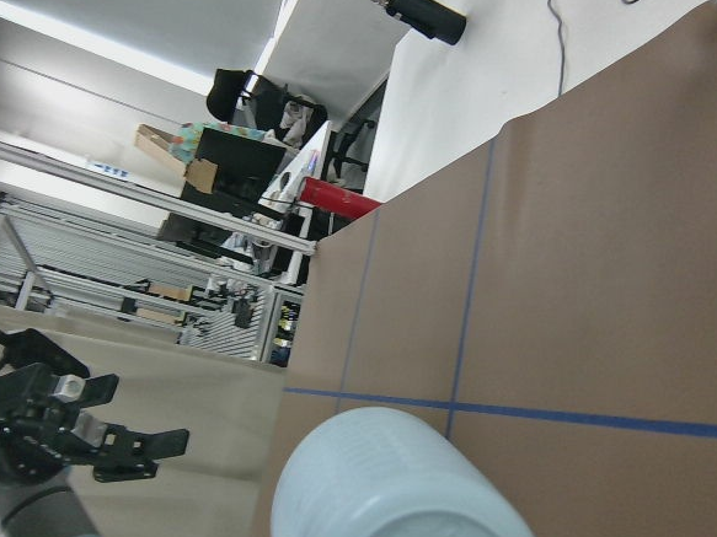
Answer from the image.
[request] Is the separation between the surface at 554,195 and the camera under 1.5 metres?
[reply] Yep.
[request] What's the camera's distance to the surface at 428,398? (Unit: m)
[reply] 0.810 metres.
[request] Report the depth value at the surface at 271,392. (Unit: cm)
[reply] 201.2 centimetres.
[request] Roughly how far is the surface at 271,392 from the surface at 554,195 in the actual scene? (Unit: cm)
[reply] 152.9 centimetres.
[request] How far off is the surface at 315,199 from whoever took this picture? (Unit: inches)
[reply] 54.6 inches.
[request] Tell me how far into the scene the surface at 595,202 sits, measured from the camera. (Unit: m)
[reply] 0.614 metres.
